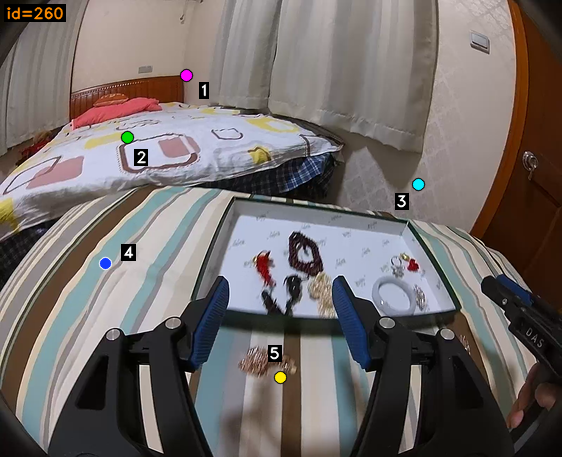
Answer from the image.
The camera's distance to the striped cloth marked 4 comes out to 22.2 cm.
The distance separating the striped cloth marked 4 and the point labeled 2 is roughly 63.5 cm.
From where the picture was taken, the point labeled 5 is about 16.0 cm away.
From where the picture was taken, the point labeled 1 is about 190.9 cm away.
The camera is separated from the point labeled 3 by 76.5 cm.
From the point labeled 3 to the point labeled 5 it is 89.4 cm.
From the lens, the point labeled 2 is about 60.6 cm away.
